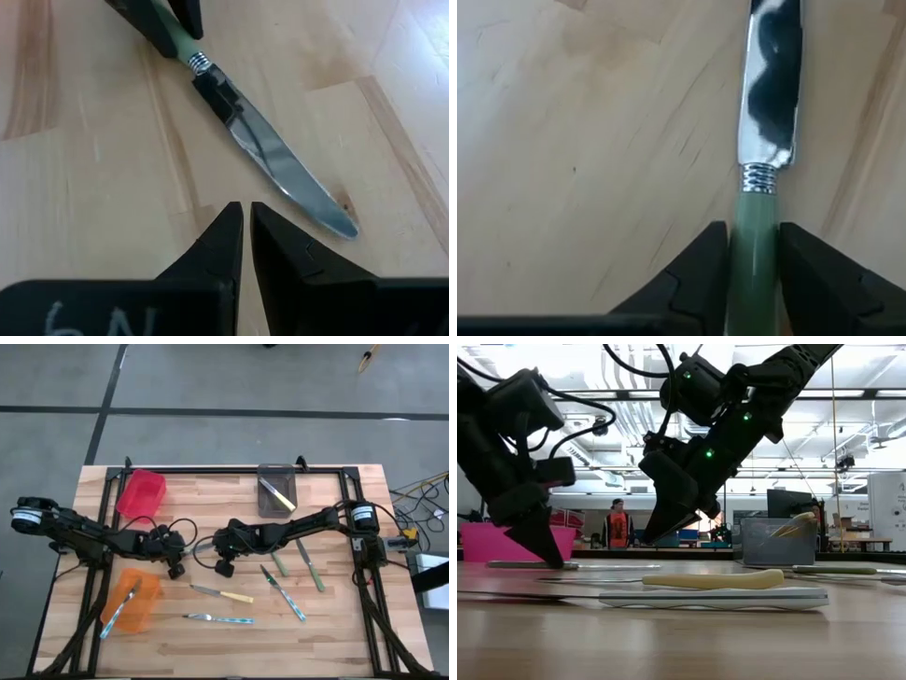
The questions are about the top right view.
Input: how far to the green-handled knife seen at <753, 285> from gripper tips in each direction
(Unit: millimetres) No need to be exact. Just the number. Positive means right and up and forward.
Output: [-1, -6, -15]
